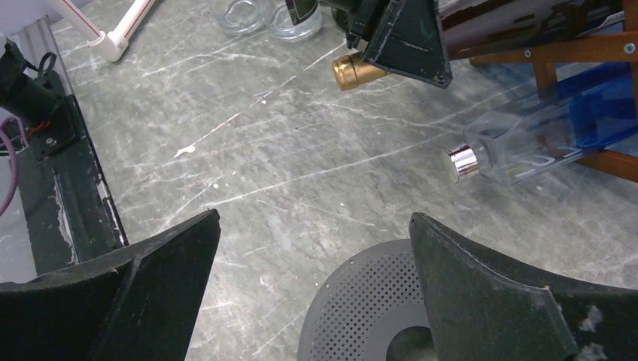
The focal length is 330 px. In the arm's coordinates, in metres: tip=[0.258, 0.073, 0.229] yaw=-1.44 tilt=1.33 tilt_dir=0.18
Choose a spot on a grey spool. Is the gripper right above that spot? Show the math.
Grey spool: pixel (369, 304)
Going straight down, the gripper lands at: (350, 276)
Offset right in the picture: about 0.015 m
Offset up in the picture: about -0.023 m
Picture right, in the arm's axes = (cos(yaw), sin(yaw)) = (cos(-1.44), sin(-1.44)) = (0.130, -0.991)
Picture up, in the arm's axes = (-sin(yaw), cos(yaw)) = (0.991, 0.130)
Move = offset right * picture right + offset up * picture up = 0.015 * (0.130, -0.991) + (-0.023) * (0.991, 0.130) = (-0.021, -0.018) m
Goal = tip + move = (0.258, 0.073) + (-0.021, -0.018) = (0.237, 0.055) m
Distance to move = sqrt((-0.021)^2 + (-0.018)^2) = 0.028 m
Lined up (within 0.02 m)? 0.028 >= 0.02, so no
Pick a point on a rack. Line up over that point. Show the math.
Rack: pixel (612, 48)
Going straight down, the gripper lands at: (350, 276)
Offset right in the picture: about 0.216 m
Offset up in the picture: about 0.151 m
Picture right, in the arm's axes = (cos(yaw), sin(yaw)) = (cos(-1.44), sin(-1.44)) = (0.130, -0.991)
Picture up, in the arm's axes = (-sin(yaw), cos(yaw)) = (0.991, 0.130)
Move = offset right * picture right + offset up * picture up = 0.216 * (0.130, -0.991) + 0.151 * (0.991, 0.130) = (0.178, -0.194) m
Goal = tip + move = (0.258, 0.073) + (0.178, -0.194) = (0.436, -0.121) m
Distance to move = sqrt(0.178^2 + (-0.194)^2) = 0.263 m
Lined up before the move (within 0.02 m)? 0.263 >= 0.02, so no
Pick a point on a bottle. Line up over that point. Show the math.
Bottle: pixel (557, 125)
Going straight down, the gripper lands at: (350, 276)
Offset right in the picture: about 0.190 m
Offset up in the picture: about 0.119 m
Picture right, in the arm's axes = (cos(yaw), sin(yaw)) = (cos(-1.44), sin(-1.44)) = (0.130, -0.991)
Picture up, in the arm's axes = (-sin(yaw), cos(yaw)) = (0.991, 0.130)
Move = offset right * picture right + offset up * picture up = 0.190 * (0.130, -0.991) + 0.119 * (0.991, 0.130) = (0.143, -0.173) m
Goal = tip + move = (0.258, 0.073) + (0.143, -0.173) = (0.401, -0.100) m
Distance to move = sqrt(0.143^2 + (-0.173)^2) = 0.224 m
Lined up before the move (within 0.02 m)? 0.224 >= 0.02, so no
